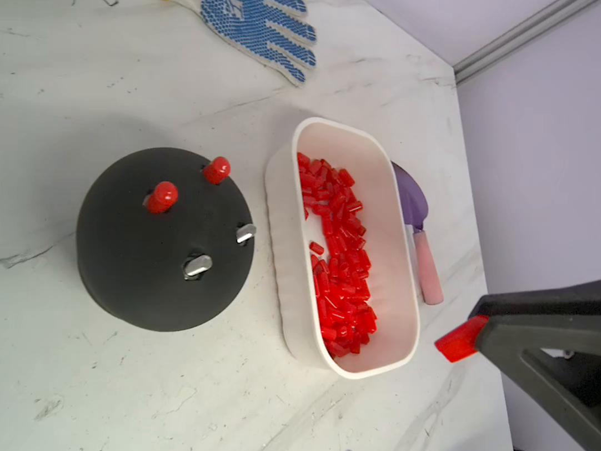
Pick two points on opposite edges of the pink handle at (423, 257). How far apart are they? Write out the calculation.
Physical span ≈ 10.3 cm
Edges: (417, 231), (435, 304)
Span in the image = √((435 − 417)² + (304 − 231)²) = 75 px
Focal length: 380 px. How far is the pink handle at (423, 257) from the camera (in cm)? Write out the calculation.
Depth = focal length × physical span ÷ span in the image = 380 × 10.3 ÷ 75 = 52.2 cm
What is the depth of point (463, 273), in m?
0.65
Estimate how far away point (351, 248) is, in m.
0.46
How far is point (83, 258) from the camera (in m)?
0.22
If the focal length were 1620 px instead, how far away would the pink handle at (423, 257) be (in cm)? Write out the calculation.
Depth = focal length × physical span ÷ span in the image = 1620 × 10.3 ÷ 75 = 222.5 cm
